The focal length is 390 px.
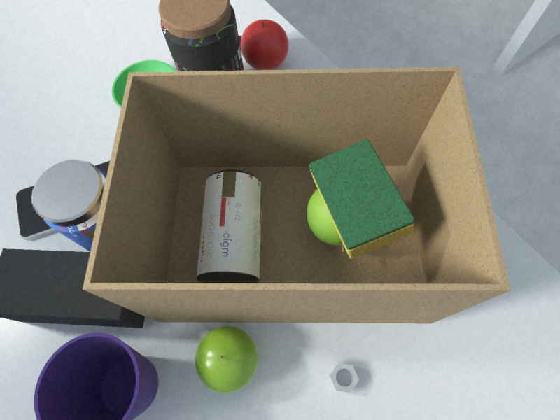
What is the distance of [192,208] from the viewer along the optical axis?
1.593 feet

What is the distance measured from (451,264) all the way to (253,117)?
243 mm

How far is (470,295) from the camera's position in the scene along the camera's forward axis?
28.4 centimetres

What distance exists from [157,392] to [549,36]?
1.770 meters

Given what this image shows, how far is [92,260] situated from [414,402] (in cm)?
33.4

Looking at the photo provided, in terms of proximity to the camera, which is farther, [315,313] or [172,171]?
[172,171]

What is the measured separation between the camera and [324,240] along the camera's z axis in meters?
0.426

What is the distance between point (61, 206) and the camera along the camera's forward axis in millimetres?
352

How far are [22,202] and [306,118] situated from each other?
0.372 metres

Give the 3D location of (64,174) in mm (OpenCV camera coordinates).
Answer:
(-201, -33, 365)

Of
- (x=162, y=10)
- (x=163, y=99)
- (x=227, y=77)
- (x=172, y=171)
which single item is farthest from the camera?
(x=172, y=171)

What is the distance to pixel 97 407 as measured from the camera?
0.386 metres

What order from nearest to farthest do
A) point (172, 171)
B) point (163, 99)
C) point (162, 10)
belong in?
1. point (163, 99)
2. point (162, 10)
3. point (172, 171)

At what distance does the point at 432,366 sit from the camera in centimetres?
40.7

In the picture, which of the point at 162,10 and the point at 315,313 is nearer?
the point at 315,313

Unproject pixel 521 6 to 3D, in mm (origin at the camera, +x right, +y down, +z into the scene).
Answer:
(985, -828, 1589)

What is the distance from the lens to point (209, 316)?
393 millimetres

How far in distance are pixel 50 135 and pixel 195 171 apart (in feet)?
0.718

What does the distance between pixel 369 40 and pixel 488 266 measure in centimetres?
145.6

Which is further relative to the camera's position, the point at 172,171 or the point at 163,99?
the point at 172,171

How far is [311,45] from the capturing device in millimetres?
592

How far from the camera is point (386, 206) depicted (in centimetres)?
35.1

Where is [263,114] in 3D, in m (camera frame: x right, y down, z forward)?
(-0.017, -0.100, 0.406)
